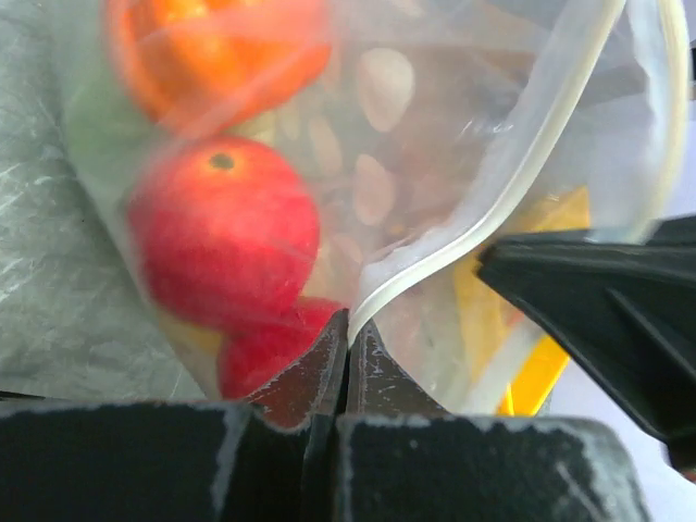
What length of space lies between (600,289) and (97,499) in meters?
0.131

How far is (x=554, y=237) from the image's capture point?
13.4 cm

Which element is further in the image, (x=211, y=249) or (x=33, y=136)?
(x=33, y=136)

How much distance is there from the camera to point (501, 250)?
13.5cm

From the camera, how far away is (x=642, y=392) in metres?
0.140

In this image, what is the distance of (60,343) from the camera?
264mm

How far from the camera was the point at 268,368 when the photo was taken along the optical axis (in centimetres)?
18.7

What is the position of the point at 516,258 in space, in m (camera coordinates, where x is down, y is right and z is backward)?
(-0.001, 0.048, -0.132)

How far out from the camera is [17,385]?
250 mm

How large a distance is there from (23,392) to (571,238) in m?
0.273

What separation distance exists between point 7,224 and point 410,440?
0.277 m

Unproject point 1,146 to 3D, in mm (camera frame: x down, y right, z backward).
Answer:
(-57, -172, -242)

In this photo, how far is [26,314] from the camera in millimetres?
252

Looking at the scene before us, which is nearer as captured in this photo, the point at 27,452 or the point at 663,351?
the point at 27,452

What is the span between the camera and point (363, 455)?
0.032m

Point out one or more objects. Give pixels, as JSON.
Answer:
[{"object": "zipper", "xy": [482, 196]}]

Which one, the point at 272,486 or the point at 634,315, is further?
the point at 634,315
